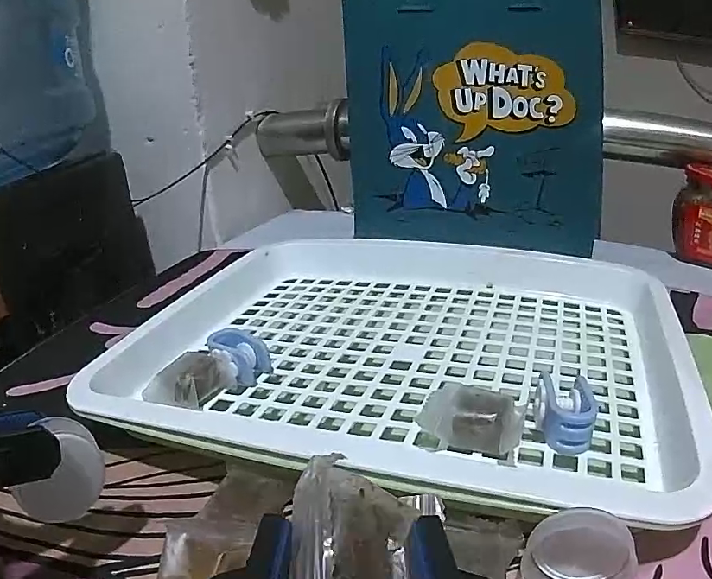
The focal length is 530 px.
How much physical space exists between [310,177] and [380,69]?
1.061ft

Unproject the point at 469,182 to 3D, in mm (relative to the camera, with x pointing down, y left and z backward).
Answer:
(-111, -114, -524)

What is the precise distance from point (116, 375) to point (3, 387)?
13.7 cm

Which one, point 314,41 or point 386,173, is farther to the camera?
point 314,41

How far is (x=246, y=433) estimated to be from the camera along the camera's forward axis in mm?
199

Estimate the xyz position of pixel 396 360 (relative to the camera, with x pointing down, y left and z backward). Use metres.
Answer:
(0.040, -0.023, -0.297)

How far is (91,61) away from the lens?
0.602 meters

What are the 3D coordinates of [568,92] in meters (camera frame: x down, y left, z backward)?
(-0.192, -0.195, -0.447)

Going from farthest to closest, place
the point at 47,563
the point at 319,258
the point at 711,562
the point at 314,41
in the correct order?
the point at 314,41 > the point at 319,258 > the point at 47,563 > the point at 711,562

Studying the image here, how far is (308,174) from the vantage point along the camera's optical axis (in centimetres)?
81.6

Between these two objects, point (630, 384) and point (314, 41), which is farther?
point (314, 41)

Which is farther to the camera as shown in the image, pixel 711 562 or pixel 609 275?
pixel 609 275

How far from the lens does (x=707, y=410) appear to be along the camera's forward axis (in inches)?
7.61

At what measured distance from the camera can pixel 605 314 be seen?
0.339 m

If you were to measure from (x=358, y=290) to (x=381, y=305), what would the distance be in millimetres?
34

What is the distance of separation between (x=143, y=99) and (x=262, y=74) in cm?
16.7

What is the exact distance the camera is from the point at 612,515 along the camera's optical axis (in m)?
0.148

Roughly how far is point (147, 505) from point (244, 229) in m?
0.503

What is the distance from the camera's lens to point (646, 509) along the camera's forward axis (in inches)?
5.78

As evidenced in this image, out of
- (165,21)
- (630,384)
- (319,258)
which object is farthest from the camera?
(165,21)

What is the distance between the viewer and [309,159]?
819mm

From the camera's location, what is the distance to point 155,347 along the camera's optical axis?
1.009ft

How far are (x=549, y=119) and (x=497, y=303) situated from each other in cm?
22.2
